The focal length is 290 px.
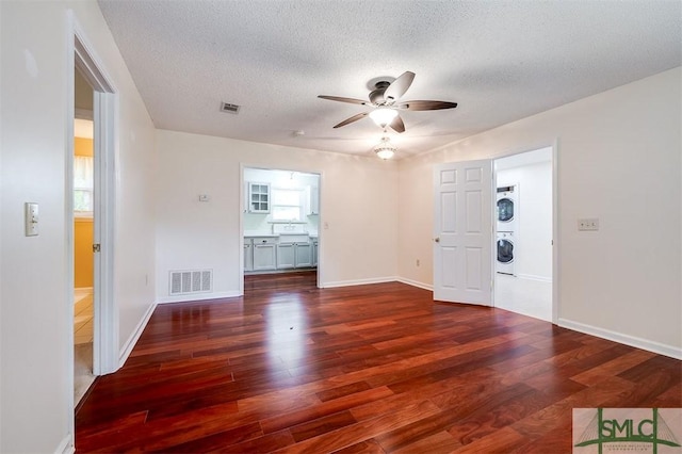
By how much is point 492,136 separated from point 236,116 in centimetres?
344

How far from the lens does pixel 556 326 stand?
3191mm

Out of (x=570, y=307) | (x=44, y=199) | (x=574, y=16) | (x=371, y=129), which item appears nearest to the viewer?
(x=44, y=199)

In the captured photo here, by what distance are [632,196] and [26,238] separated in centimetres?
425

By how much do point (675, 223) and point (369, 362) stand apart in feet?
9.40

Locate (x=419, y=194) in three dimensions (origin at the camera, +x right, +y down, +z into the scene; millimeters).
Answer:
(1441, -598, 5324)

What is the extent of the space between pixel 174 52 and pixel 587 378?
157 inches

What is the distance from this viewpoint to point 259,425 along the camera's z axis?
1.59m

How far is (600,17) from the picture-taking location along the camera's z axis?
74.2 inches

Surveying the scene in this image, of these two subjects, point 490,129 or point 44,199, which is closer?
point 44,199

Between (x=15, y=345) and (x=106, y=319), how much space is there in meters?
1.24

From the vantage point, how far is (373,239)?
562 cm

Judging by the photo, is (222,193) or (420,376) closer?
(420,376)

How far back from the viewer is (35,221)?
112cm

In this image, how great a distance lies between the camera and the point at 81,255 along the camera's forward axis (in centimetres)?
430

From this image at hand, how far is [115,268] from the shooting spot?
2.13 metres

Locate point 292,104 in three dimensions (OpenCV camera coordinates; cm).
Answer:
(-54, -135, 321)

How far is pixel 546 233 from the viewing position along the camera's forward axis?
581cm

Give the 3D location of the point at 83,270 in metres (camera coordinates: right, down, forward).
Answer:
(-3.90, 0.65, 4.39)

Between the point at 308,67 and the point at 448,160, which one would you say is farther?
the point at 448,160

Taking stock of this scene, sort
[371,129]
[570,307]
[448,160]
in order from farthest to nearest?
[448,160] → [371,129] → [570,307]

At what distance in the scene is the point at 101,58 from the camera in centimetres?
187

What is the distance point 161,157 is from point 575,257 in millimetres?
5349
